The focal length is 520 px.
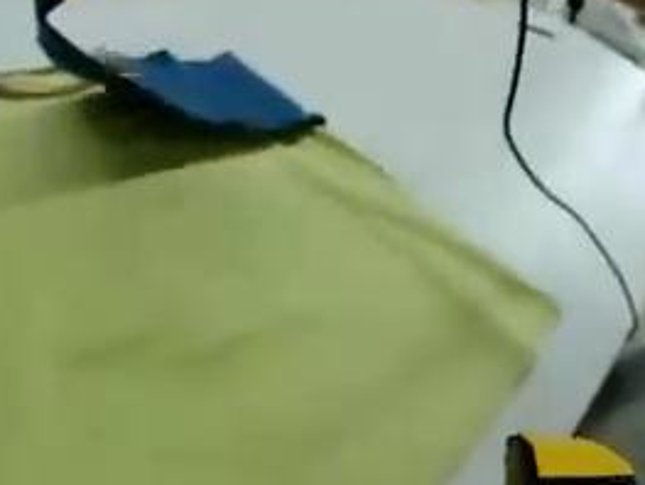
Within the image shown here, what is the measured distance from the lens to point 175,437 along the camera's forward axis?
20.3 cm

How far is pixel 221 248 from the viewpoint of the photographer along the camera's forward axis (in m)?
0.296

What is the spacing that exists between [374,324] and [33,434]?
184mm

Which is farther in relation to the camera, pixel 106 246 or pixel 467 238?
pixel 467 238

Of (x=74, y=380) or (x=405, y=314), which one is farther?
(x=405, y=314)

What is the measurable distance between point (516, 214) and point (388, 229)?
151mm

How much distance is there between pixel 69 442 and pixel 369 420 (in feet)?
0.448

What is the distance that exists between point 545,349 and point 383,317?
4.80 inches

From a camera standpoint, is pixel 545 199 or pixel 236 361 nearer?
pixel 236 361

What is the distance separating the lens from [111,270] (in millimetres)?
257

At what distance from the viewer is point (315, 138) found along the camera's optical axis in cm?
42.2

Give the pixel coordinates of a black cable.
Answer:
[530, 175]

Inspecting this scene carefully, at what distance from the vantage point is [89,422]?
0.635 ft

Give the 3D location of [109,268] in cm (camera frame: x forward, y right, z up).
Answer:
(25.8, -11.1, -1.4)

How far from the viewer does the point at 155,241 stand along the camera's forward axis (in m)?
0.283

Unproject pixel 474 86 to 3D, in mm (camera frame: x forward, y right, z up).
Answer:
(673, 216, 205)

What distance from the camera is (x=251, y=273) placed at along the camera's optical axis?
11.40 inches

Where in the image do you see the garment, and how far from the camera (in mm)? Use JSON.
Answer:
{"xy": [185, 358], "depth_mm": 234}

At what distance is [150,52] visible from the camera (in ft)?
1.501
